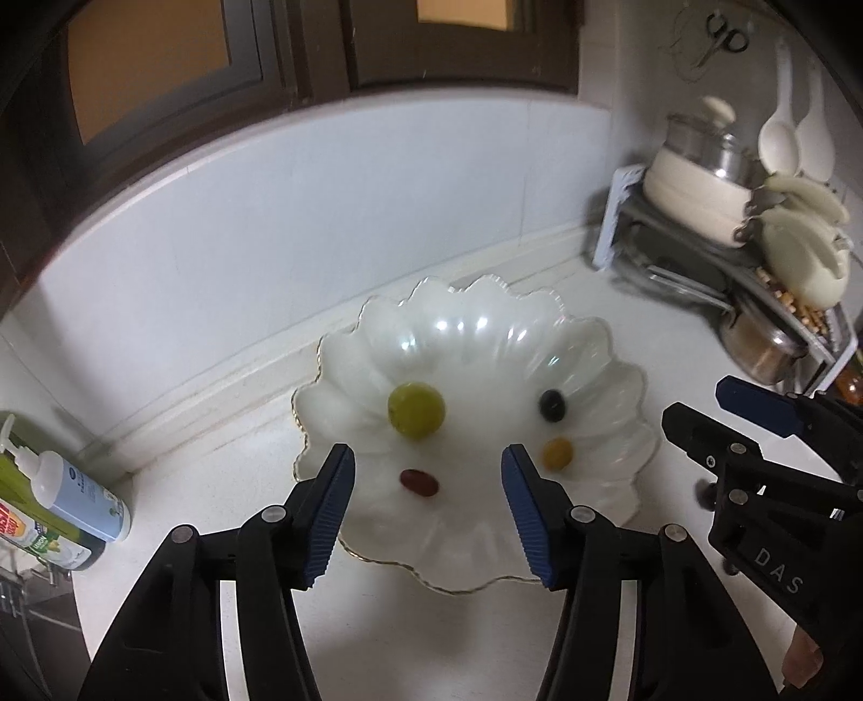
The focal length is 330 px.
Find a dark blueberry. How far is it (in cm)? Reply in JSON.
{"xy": [552, 405], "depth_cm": 27.6}
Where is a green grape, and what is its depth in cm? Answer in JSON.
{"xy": [417, 409], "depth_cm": 26.0}
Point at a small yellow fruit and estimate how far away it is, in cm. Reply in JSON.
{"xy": [557, 453], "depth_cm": 24.7}
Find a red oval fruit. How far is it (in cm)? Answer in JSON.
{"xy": [418, 481], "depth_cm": 24.6}
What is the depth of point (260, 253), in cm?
24.7
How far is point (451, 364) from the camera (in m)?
0.336
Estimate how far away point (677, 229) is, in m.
0.299
